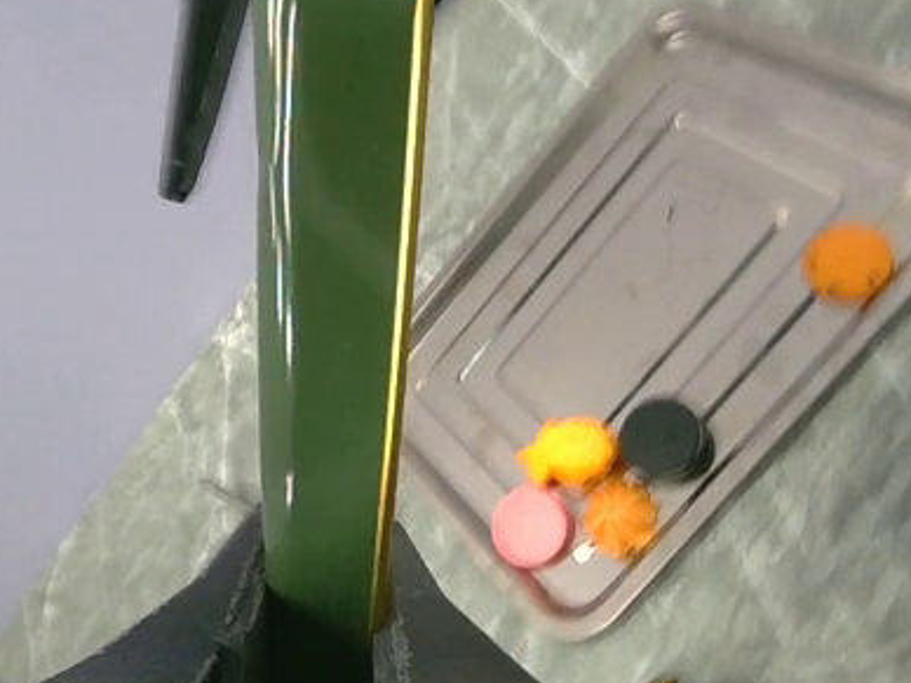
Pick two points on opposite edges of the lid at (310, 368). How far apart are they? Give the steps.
Physical size ≈ 1.6 cm
Edges: (259, 368), (405, 368)
Apparent size = 405 − 259 = 146 px
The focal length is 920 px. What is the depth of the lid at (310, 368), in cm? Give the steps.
Depth = focal length × physical size / apparent size = 920 × 1.6 / 146 = 10.1 cm
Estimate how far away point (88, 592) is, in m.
0.771
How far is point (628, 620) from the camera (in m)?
0.482
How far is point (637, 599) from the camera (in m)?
0.483
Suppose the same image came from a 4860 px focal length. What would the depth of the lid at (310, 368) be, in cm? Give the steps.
Depth = focal length × physical size / apparent size = 4860 × 1.6 / 146 = 53.3 cm
